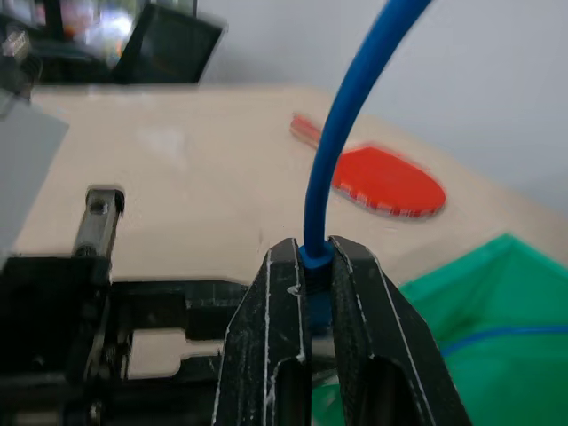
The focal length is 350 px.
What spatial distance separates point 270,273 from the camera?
7.5 centimetres

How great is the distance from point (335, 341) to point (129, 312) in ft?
0.253

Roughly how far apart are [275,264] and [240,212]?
25.1 cm

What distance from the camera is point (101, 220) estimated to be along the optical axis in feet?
0.432

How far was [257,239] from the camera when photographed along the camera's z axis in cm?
29.8

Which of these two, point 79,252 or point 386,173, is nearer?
point 79,252

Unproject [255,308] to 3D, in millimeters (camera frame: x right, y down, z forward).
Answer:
(-5, 19, 68)

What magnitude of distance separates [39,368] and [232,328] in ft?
0.191

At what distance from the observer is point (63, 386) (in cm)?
8.7

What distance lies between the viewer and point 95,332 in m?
0.098

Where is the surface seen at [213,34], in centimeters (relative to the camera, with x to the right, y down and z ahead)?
(-16.4, -44.5, 86.7)

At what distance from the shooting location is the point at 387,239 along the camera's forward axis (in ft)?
1.089

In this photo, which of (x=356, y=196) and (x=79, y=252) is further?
(x=356, y=196)

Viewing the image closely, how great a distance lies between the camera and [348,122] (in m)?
0.070

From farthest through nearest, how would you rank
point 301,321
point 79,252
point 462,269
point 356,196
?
1. point 356,196
2. point 462,269
3. point 79,252
4. point 301,321

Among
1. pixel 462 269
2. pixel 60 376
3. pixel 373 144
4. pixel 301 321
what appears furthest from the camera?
pixel 373 144

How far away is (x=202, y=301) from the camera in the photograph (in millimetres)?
117

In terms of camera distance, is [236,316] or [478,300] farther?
[478,300]

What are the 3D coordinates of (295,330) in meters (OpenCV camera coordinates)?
(0.003, 0.021, 0.062)

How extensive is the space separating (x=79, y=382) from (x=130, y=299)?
32mm

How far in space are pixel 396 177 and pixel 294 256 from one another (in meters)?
0.383

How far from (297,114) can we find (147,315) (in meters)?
0.491

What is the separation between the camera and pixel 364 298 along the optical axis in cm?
6.8
